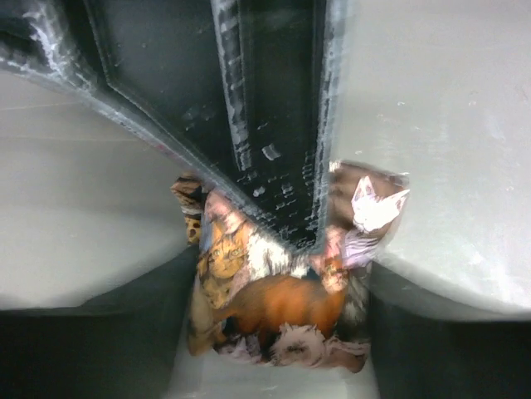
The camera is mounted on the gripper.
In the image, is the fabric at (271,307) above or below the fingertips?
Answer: below
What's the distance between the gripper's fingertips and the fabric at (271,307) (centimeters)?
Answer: 5.5
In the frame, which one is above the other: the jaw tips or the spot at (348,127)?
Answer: the spot at (348,127)
